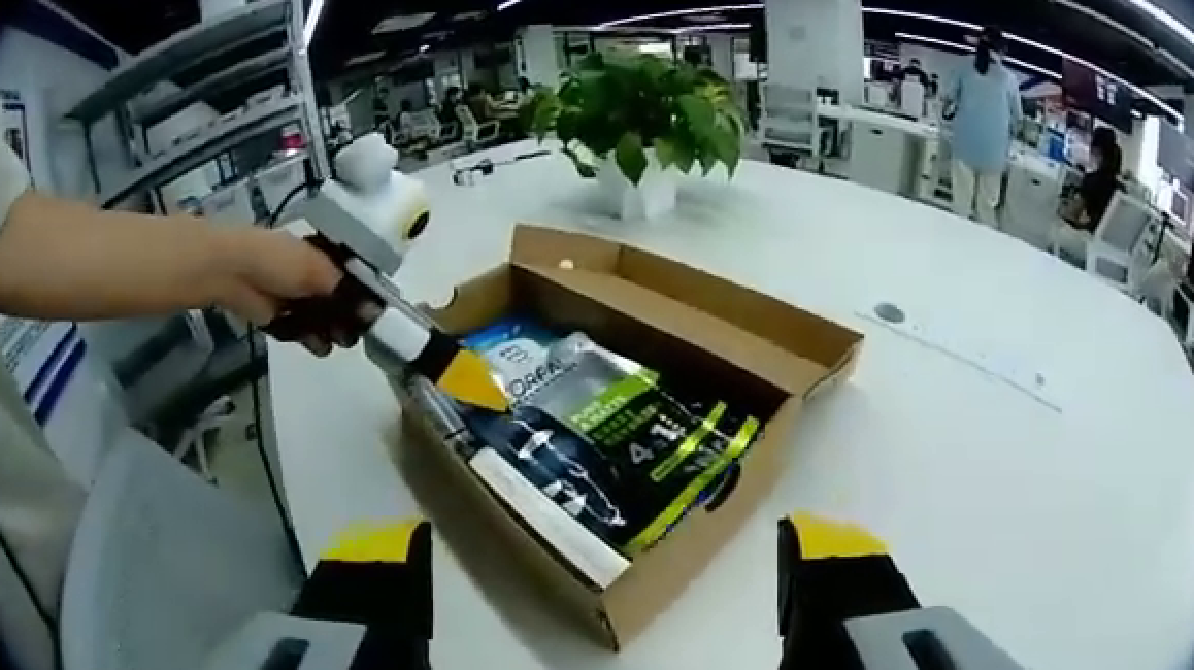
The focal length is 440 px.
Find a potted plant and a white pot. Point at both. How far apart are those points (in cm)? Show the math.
Potted plant: at (644, 116), depth ≈ 59.1 cm
White pot: at (648, 198), depth ≈ 71.2 cm
Difference in the image plane ≈ 9.7 cm
Depth difference = 71.2 - 59.1 = 12.1 cm
Total distance = √(difference in the image plane² + depth difference²) = √(9.7² + 12.1²) = 15.5 cm
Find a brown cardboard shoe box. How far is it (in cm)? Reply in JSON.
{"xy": [698, 320], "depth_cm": 41.0}
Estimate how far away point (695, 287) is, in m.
0.441
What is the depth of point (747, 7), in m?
4.454
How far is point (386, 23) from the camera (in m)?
4.434
